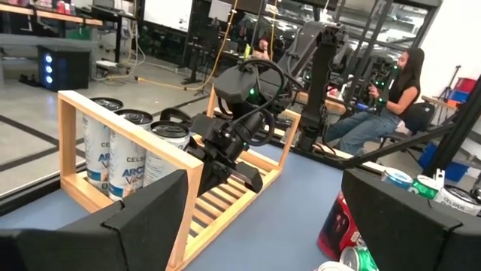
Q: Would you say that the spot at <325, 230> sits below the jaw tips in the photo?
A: Yes
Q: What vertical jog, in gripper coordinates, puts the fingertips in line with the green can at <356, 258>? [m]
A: 0.237 m down
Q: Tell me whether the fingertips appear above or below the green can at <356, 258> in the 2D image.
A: Above
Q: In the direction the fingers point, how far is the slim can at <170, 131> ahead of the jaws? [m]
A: 0.233 m
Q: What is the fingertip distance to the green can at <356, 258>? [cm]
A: 33.8 cm
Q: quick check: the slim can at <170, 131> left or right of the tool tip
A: Left
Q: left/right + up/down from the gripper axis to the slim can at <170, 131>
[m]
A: 0.114 m left / 0.055 m down
